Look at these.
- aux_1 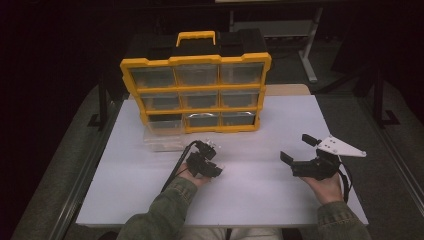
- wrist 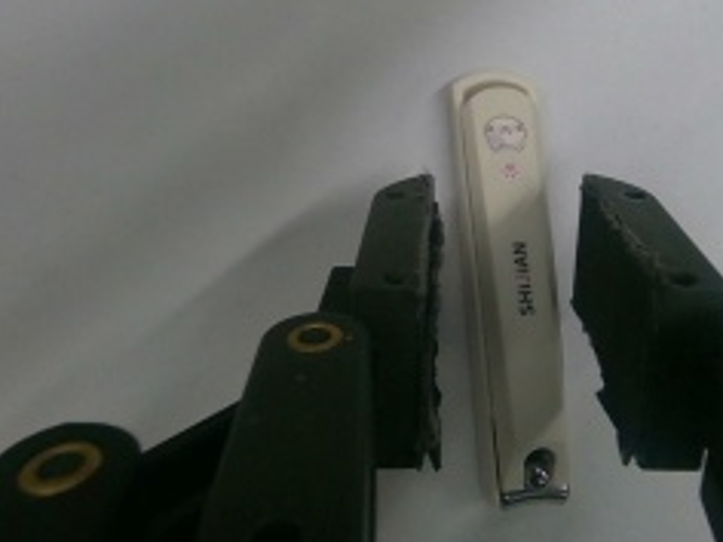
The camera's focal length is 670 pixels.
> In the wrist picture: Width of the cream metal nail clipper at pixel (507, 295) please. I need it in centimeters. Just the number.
1.4
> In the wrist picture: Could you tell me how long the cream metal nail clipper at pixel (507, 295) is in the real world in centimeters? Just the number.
7.3
